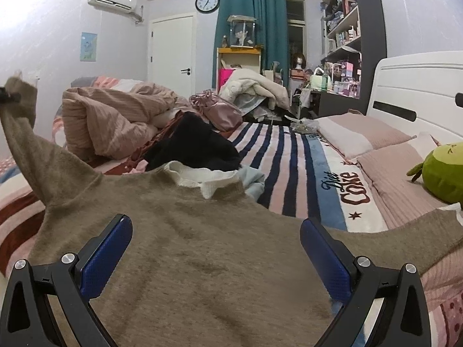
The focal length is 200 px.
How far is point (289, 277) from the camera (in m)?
0.239
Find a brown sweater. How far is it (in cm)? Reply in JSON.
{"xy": [216, 278], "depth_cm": 24.0}
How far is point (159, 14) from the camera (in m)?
2.829
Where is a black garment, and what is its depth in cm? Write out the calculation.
Location: (193, 145)
Edges: (192, 113), (192, 167)
Size in the image = 167 - 113 = 54 px
True size ~ 12.8 cm
Depth = focal length * true size / size in the image = 200 * 12.8 / 54 = 47.4 cm
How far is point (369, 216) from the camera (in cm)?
37.7
